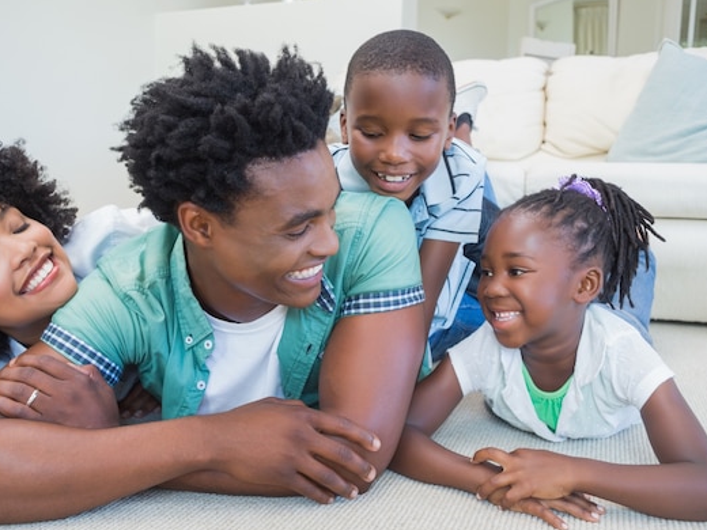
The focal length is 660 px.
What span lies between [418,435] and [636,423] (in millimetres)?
522

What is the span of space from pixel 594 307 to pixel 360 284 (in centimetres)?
50

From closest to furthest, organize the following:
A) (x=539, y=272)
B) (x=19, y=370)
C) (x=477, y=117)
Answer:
(x=19, y=370)
(x=539, y=272)
(x=477, y=117)

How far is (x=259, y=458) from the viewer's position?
3.02ft

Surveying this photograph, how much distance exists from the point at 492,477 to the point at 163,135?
71 cm

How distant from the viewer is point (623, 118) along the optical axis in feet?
9.05

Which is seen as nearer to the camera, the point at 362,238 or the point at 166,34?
the point at 362,238

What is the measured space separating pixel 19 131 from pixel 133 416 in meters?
2.48

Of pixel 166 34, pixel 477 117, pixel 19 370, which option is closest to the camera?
pixel 19 370

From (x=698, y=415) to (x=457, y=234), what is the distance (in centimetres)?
63

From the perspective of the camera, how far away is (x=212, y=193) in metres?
0.94

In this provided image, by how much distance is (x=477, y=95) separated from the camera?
240 centimetres

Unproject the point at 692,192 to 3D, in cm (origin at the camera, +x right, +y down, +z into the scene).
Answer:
(105, -22, 209)

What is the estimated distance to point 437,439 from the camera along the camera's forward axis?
4.27ft

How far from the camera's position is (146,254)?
1.10 meters

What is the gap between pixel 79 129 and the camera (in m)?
3.56

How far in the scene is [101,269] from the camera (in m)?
1.09

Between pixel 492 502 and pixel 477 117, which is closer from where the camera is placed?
pixel 492 502

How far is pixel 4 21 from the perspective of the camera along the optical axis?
301cm

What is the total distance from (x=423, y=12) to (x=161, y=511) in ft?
22.7

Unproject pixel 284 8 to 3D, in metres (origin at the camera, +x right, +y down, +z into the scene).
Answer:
(-0.39, -1.46, 3.76)

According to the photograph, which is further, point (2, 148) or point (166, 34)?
point (166, 34)

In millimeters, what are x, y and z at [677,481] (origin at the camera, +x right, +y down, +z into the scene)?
(463, 310, 963)
